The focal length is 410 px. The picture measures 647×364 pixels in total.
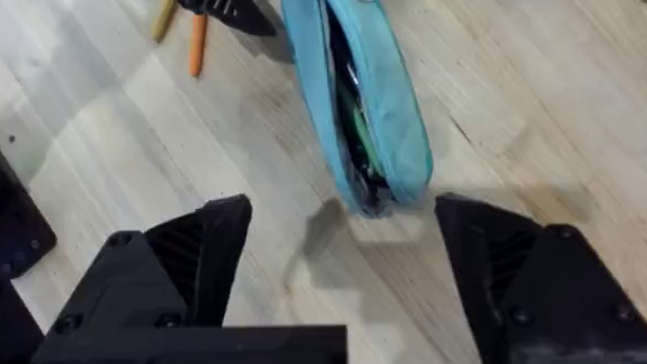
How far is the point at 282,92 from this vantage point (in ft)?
1.25

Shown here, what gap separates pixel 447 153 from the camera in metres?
0.35

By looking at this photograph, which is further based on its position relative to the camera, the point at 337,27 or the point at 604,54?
the point at 604,54

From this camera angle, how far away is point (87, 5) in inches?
16.64

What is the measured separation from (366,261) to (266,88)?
18.5 centimetres

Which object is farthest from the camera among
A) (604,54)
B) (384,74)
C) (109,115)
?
(109,115)

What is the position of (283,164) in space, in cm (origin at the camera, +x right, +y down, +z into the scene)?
(-3.6, -1.6, 38.0)

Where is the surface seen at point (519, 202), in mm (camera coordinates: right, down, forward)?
(165, 17, 338)

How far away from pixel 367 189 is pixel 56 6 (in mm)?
381

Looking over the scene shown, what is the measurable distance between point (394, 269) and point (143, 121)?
0.922ft

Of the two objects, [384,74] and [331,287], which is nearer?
[384,74]

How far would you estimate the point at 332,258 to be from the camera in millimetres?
370

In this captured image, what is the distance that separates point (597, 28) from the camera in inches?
12.85

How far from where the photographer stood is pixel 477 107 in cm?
34.5

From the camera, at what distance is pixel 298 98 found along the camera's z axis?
0.38 m

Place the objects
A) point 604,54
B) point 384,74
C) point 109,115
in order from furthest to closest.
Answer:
1. point 109,115
2. point 604,54
3. point 384,74

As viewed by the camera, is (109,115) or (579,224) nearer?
(579,224)

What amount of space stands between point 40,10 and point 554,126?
0.52 metres

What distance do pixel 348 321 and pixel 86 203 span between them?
0.28 meters

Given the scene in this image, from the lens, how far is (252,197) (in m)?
0.39

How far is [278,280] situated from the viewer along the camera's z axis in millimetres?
380

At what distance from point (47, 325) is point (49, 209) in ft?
0.39

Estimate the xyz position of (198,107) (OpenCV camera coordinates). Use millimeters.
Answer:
(-121, -72, 398)
